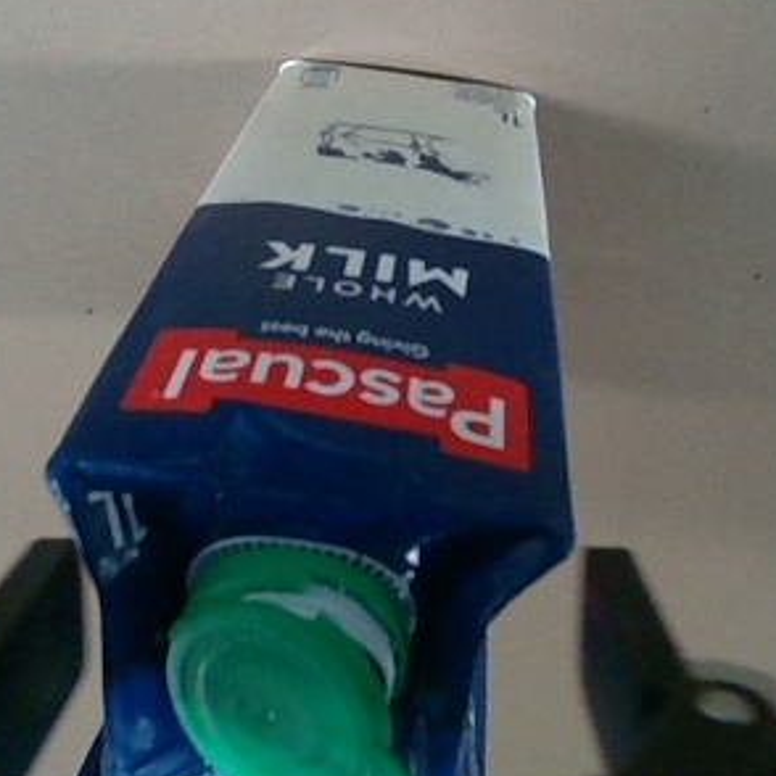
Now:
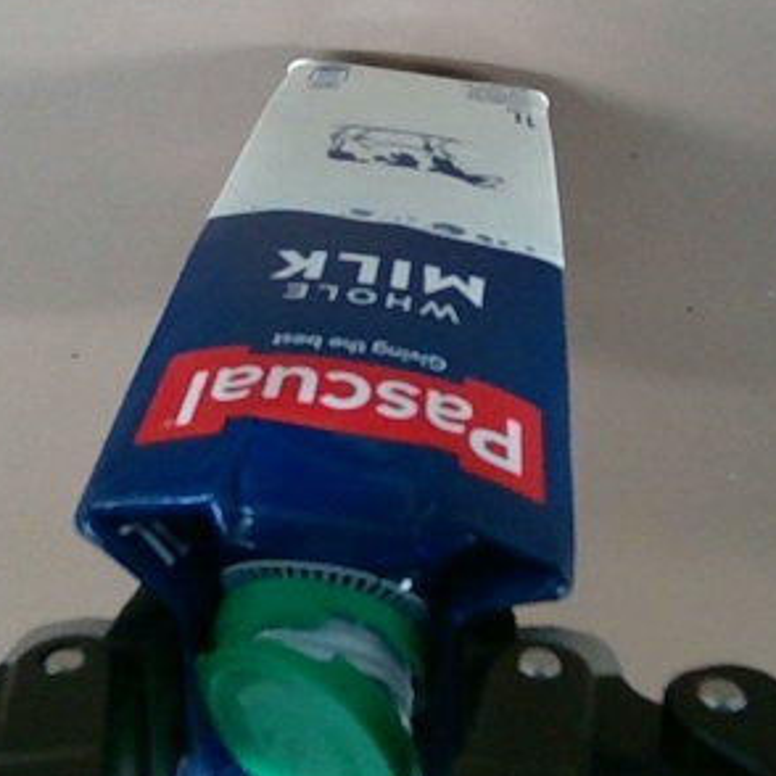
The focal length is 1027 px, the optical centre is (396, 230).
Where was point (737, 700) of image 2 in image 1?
on the gripper
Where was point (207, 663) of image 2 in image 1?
moved
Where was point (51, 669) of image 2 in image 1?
on the gripper
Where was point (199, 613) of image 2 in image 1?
on the gripper
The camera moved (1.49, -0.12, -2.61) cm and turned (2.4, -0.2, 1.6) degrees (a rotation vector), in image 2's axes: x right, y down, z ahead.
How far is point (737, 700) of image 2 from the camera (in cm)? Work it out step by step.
Same point in image 1: it moves with the camera, so can't triangulate
Depth by eye ≈ 10.7 cm
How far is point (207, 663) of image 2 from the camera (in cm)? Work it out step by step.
Same point in image 1: it moved, so can't triangulate
Depth by eye ≈ 12.4 cm
